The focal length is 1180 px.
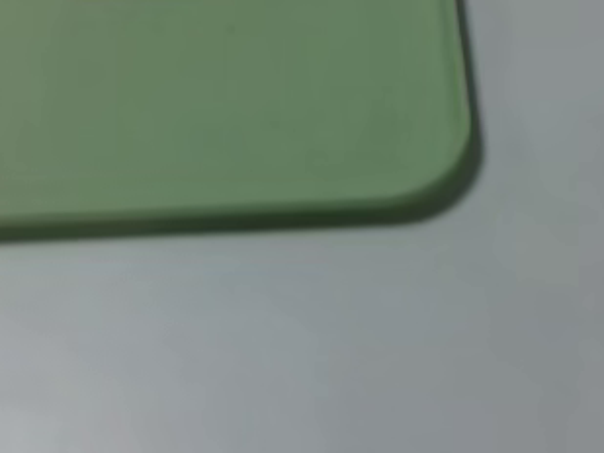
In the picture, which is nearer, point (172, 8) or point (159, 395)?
point (159, 395)

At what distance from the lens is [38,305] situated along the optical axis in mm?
399

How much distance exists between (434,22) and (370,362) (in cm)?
14.0

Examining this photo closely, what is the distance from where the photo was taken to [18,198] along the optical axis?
41.7 cm

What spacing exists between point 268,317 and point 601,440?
0.111 m

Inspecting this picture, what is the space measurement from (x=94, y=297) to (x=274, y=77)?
0.345ft

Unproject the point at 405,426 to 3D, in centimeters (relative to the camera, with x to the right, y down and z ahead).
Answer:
(3.2, 6.2, 37.2)

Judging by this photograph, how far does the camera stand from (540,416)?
37.0cm

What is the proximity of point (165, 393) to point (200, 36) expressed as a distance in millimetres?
142

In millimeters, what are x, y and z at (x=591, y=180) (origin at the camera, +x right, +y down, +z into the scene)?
(101, -16, 411)

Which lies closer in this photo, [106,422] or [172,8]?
[106,422]

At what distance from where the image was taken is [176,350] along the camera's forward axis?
38.9 centimetres

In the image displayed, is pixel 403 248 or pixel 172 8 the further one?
pixel 172 8

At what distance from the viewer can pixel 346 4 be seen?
1.486 ft

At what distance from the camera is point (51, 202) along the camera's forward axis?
416 mm

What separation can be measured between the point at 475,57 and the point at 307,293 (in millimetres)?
116

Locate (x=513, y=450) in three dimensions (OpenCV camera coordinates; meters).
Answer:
(0.064, 0.068, 0.366)

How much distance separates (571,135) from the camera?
0.421m

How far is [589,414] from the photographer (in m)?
0.370

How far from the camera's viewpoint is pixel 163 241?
16.08 inches

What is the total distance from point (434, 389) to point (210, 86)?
0.141 metres
